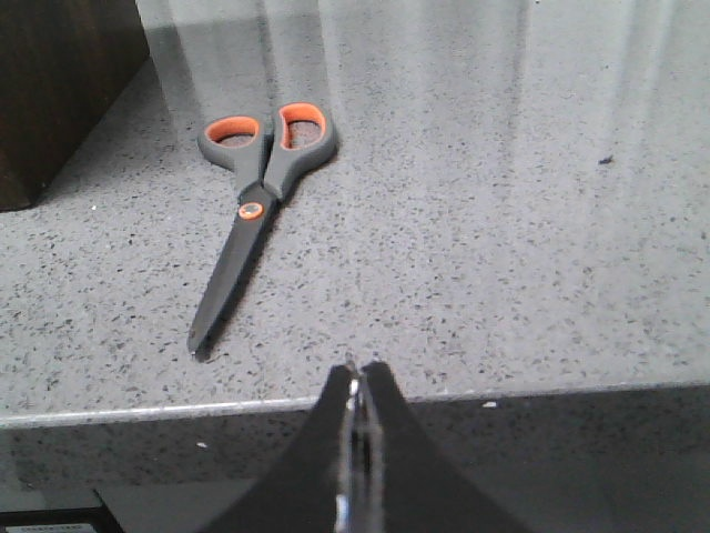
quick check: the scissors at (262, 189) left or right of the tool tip left
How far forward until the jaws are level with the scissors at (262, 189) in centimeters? approx. 15.9cm
